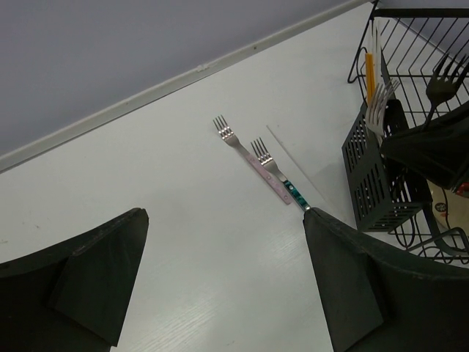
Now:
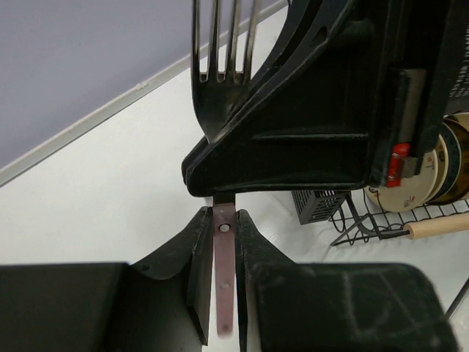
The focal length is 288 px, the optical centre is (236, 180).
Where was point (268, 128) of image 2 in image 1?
moved
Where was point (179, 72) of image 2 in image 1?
[241, 59]
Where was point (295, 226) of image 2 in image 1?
hidden
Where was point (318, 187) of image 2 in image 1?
moved
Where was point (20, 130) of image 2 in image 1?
[82, 94]
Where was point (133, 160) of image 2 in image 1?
[186, 139]
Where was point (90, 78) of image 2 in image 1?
[156, 52]
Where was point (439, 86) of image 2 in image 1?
out of view
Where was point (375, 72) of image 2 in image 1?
out of view
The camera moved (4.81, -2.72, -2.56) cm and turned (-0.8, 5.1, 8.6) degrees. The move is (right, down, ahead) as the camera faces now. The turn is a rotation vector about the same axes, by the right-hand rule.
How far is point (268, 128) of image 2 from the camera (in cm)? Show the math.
Same point in image 1: it moved, so can't triangulate
Estimated depth ~ 12.1 cm
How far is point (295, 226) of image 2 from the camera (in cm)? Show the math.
Same point in image 1: hidden, so can't triangulate
Estimated depth ~ 51.8 cm
